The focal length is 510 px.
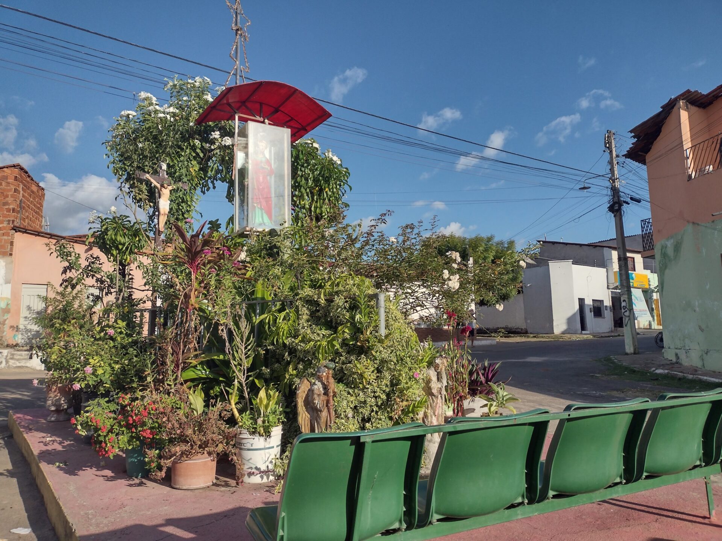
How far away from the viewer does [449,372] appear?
245 inches

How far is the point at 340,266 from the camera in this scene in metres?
5.91

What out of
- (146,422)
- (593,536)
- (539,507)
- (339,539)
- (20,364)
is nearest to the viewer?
(339,539)

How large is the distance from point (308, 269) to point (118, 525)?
10.2 feet

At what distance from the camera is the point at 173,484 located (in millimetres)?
4430

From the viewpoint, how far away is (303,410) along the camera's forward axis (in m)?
4.29

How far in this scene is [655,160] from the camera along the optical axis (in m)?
14.6

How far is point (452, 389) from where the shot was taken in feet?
20.5

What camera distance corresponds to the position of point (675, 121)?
44.1 feet

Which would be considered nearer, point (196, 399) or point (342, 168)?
point (196, 399)

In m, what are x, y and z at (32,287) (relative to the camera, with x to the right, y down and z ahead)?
(-11.17, 0.59, 17.28)

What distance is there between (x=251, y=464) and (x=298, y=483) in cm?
242

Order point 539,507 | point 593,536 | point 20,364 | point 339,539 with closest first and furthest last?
1. point 339,539
2. point 539,507
3. point 593,536
4. point 20,364

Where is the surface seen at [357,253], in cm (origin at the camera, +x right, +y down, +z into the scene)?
(-4, -21, 615)

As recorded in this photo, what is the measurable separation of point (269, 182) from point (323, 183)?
6.07ft

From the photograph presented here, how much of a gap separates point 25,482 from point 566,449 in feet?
18.2

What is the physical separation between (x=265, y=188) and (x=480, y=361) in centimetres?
1022

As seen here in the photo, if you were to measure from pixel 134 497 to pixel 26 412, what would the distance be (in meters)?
5.22

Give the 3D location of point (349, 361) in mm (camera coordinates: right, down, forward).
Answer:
(-107, 845, 4727)

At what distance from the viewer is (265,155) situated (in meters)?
8.58

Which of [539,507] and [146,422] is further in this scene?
[146,422]

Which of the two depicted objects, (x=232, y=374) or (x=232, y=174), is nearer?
(x=232, y=374)

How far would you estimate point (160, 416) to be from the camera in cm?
439
